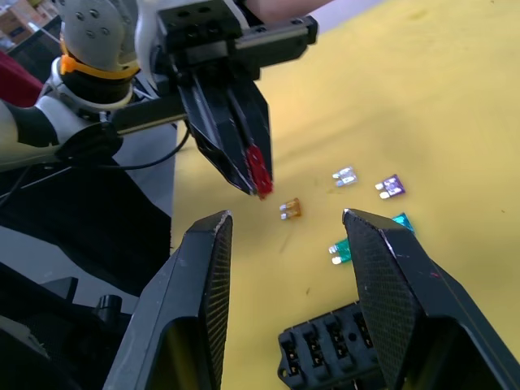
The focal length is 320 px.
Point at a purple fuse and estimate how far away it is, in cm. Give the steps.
Location: (392, 186)
Edges: (379, 193), (400, 183)
Span in the image = sqrt((400 - 379)**2 + (193 - 183)**2) = 23 px
True span ~ 1.9 cm
Distance = focal length * true span / span in the image = 320 * 1.9 / 23 = 26.4 cm
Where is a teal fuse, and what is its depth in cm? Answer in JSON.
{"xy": [340, 249], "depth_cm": 24.3}
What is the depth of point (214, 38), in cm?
14.3
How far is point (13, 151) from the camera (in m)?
0.255
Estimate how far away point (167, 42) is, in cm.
14.0
